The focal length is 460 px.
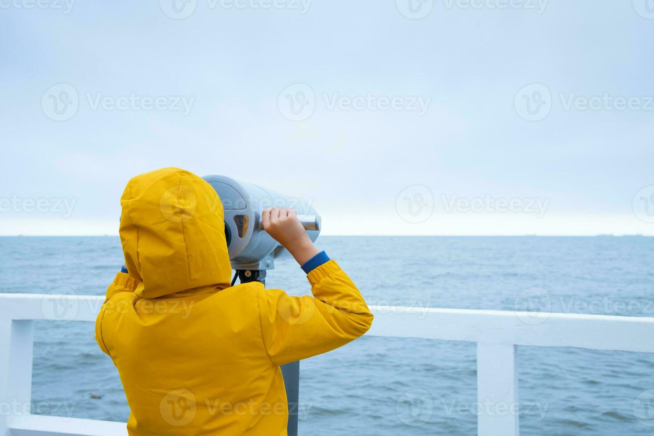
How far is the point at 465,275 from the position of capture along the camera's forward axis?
26.5 meters

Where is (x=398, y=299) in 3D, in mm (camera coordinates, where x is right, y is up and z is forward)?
(2791, -3174, 18016)

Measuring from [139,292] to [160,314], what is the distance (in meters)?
0.07

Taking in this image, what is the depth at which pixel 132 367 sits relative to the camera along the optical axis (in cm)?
98

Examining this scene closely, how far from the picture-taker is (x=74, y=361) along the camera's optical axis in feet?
28.0

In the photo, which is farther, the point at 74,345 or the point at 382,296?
the point at 382,296

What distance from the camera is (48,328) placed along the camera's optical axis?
458 inches

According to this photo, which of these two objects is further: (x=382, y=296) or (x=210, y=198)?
(x=382, y=296)

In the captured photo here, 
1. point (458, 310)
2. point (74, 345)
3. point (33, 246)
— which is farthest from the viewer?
point (33, 246)

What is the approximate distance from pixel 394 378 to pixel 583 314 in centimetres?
655

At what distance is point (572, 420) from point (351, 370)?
3446 mm

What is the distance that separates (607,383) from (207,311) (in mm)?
7993

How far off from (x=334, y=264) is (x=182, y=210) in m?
0.35

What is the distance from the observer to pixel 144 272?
917mm

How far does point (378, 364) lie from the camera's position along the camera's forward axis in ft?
27.6

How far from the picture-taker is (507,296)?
66.2 feet

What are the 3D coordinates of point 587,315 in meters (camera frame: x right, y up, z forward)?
(0.86, -0.32, 1.52)

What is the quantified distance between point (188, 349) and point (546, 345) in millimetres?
1154

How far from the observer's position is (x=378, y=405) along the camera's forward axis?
6121 mm

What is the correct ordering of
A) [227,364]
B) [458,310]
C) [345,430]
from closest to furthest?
[227,364] < [458,310] < [345,430]

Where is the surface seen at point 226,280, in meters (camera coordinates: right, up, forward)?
(-0.22, -0.14, 1.01)

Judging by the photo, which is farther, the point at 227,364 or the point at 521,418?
the point at 521,418

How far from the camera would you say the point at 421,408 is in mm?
6781
